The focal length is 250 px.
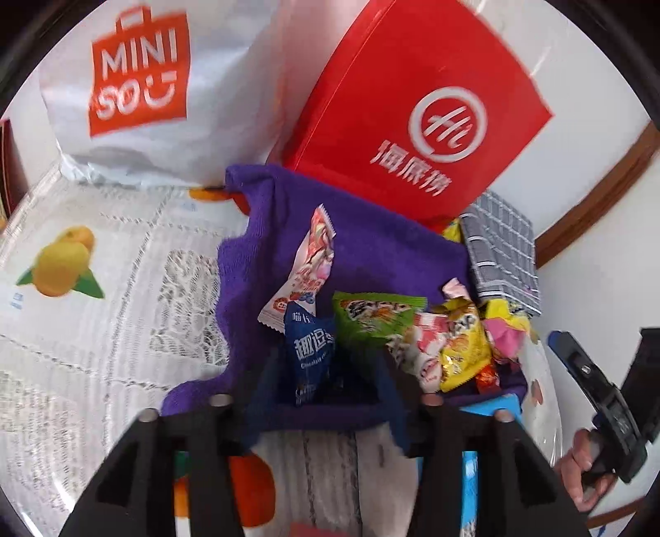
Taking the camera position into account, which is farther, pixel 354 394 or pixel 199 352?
pixel 354 394

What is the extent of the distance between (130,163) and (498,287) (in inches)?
16.95

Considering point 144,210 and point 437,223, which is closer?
point 144,210

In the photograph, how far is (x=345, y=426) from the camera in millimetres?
129

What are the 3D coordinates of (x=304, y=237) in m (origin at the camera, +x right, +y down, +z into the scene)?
(-0.019, -0.044, 0.223)

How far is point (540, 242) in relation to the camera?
50.9 centimetres

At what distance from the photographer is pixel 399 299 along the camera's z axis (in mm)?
181

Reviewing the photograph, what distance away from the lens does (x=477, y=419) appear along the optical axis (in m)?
0.068

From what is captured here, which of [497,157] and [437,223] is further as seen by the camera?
[437,223]

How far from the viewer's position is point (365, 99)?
16.8 cm

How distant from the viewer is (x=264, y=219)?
0.176m

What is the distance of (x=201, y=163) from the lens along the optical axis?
175 millimetres

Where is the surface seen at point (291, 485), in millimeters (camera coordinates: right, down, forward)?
(-21, 119, 117)

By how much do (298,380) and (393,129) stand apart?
21.7cm

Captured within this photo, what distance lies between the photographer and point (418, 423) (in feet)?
0.229

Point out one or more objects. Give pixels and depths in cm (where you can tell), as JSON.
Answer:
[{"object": "white plastic bag", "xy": [140, 95]}, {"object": "dark blue packet", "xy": [309, 351], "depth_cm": 12.3}, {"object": "pink-and-white candy stick", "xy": [314, 264], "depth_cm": 19.1}, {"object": "green packet", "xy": [371, 318], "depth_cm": 16.0}]

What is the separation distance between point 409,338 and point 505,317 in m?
0.154

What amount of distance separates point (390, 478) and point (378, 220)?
0.239 meters
